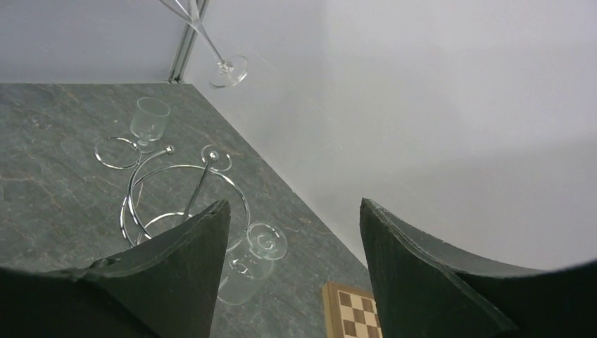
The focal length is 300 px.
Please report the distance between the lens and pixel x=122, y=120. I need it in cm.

73.9 centimetres or so.

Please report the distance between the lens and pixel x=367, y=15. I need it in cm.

68.8 centimetres or so.

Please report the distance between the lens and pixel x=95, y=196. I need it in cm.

56.2 centimetres or so.

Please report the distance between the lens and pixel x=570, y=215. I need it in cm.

57.6 centimetres or so.

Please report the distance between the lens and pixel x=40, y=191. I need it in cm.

51.7 centimetres or so.

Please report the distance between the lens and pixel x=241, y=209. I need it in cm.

72.9 centimetres or so.

